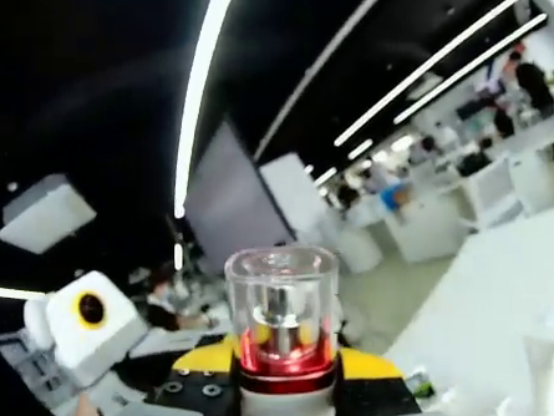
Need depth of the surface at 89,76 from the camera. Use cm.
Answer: 152
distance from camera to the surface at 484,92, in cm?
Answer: 334
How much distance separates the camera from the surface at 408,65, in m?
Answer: 3.85
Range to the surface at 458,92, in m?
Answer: 3.80
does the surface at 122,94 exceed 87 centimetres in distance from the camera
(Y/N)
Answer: Y.
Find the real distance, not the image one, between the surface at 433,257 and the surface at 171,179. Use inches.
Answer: 141
